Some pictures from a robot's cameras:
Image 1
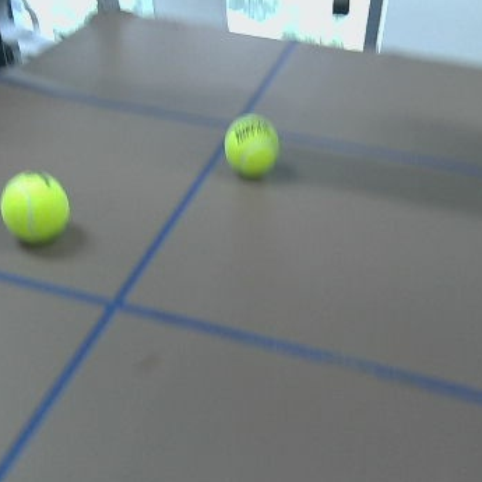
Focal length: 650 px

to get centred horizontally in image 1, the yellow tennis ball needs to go right.
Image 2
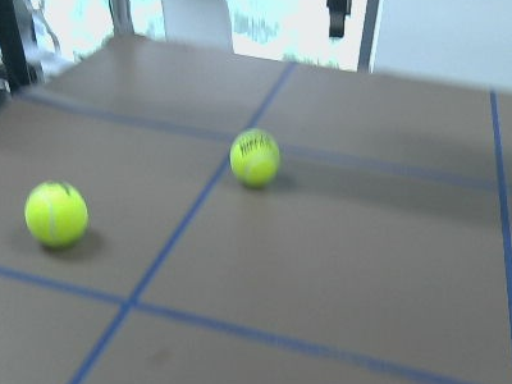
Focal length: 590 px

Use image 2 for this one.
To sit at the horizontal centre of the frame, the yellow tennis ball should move right.
